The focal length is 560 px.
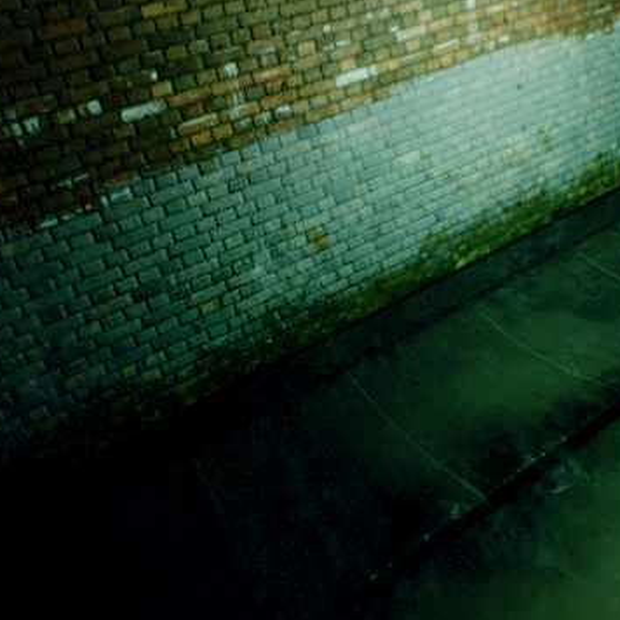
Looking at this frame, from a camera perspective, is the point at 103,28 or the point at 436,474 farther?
the point at 436,474

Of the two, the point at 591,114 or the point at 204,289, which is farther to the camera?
the point at 591,114

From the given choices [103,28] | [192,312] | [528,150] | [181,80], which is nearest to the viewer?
[103,28]

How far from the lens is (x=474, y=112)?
4604 mm

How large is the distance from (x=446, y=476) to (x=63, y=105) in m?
3.17

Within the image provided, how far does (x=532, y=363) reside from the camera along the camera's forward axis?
4264 mm

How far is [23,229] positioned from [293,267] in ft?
6.02

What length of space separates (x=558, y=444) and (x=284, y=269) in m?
2.06

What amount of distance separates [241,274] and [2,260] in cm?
152

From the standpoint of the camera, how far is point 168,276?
368cm

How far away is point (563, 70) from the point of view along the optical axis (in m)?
4.99

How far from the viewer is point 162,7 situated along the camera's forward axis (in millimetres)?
3156

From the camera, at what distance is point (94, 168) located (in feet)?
10.8

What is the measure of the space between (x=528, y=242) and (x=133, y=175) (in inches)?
138

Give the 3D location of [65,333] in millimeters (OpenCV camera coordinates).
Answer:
(-1535, 131, 3453)

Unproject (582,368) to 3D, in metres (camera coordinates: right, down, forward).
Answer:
(1.90, 0.38, 4.12)

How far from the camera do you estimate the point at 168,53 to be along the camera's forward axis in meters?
3.28

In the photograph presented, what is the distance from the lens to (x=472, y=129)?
4.64 meters

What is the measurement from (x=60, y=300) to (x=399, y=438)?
93.1 inches

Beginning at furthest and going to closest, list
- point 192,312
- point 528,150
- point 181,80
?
point 528,150
point 192,312
point 181,80

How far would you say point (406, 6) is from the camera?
4.02m

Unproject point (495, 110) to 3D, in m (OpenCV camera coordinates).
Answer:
(1.59, -1.74, 4.71)

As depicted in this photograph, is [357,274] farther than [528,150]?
No
